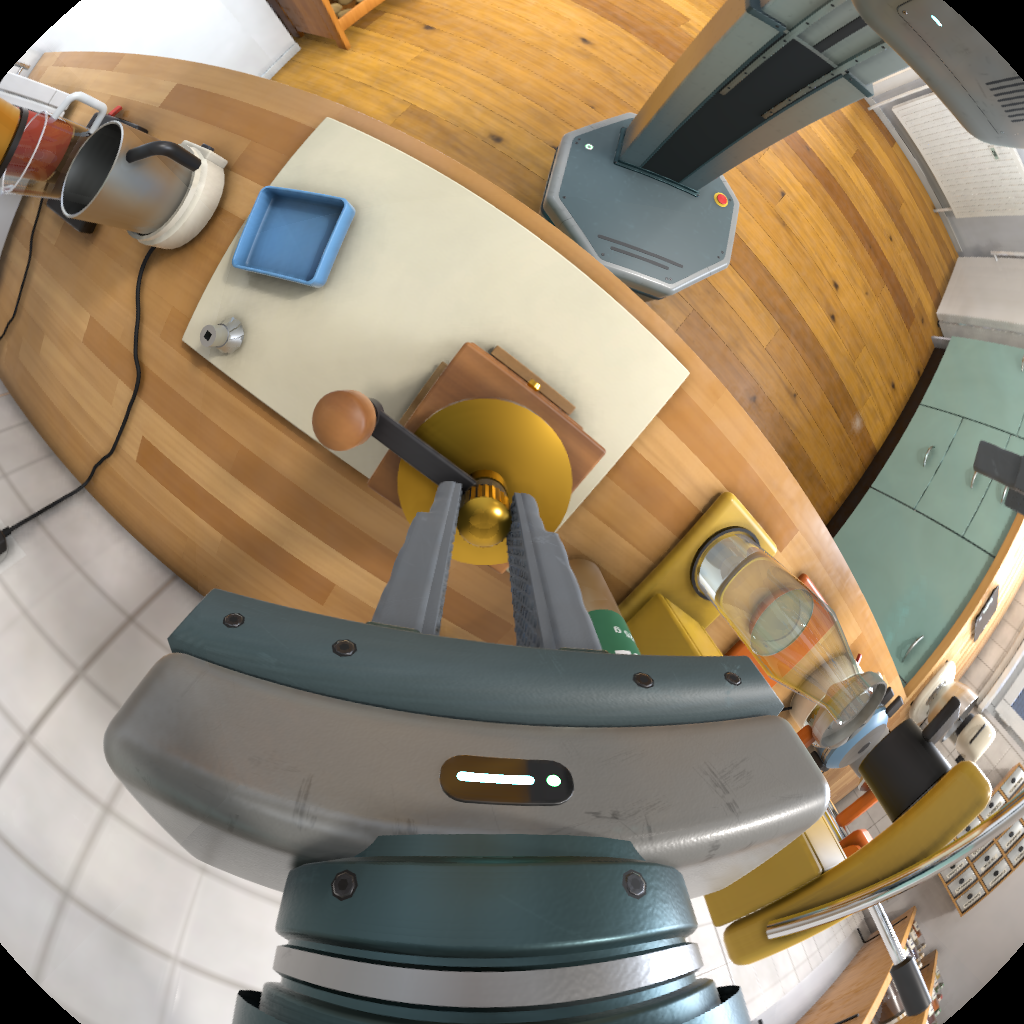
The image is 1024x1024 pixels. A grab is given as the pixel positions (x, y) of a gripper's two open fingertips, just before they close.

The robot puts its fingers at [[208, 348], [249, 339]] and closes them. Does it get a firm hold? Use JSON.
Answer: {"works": true}

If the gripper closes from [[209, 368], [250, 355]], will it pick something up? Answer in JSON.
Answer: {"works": false, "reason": "slips"}

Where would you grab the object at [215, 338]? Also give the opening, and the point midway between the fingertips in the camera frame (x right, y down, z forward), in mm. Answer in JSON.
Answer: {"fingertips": [[221, 359], [230, 310]], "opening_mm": 51, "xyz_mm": [-282, -174, 301]}

